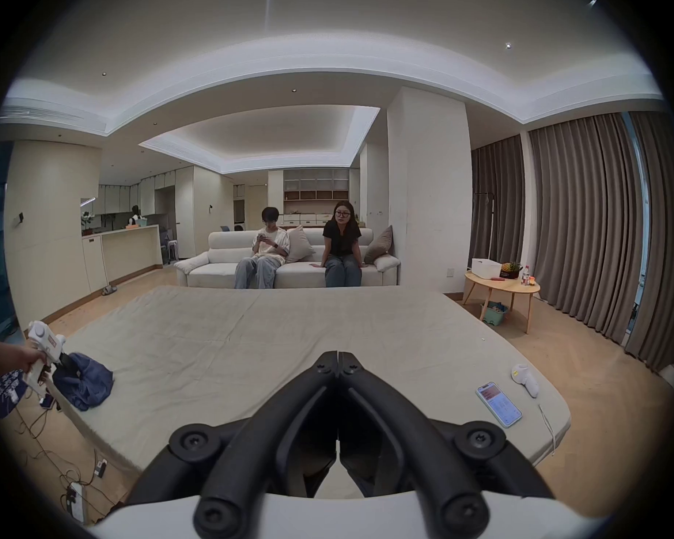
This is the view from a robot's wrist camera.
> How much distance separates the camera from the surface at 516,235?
about 2388 mm
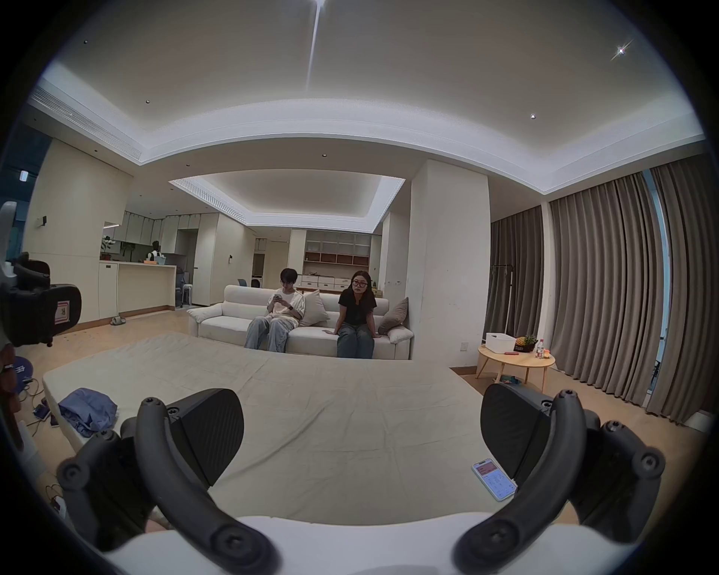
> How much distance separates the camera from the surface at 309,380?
about 920 mm
